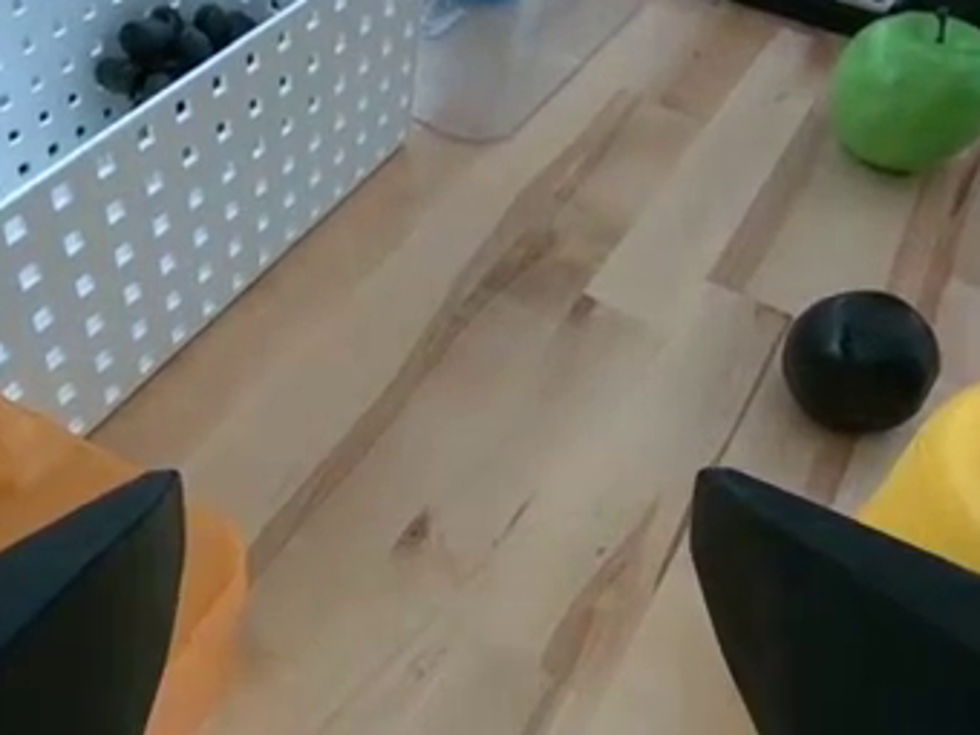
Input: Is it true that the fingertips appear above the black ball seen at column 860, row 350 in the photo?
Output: No.
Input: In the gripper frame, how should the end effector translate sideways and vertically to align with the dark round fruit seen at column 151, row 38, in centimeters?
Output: Aligning the claw with the dark round fruit seen at column 151, row 38 in the gripper's frame takes 11.5 centimeters left and 3.8 centimeters up.
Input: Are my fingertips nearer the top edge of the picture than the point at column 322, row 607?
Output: Yes.
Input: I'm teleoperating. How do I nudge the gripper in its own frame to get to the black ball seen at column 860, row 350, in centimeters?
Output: Using the gripper's own axes, the move from the fingertips to the black ball seen at column 860, row 350 is 18.3 centimeters right, 7.2 centimeters down and 24.2 centimeters forward.
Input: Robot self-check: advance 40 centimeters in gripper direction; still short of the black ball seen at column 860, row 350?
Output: no
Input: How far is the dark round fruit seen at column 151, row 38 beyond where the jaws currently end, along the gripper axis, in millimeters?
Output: Close to 391 millimeters.
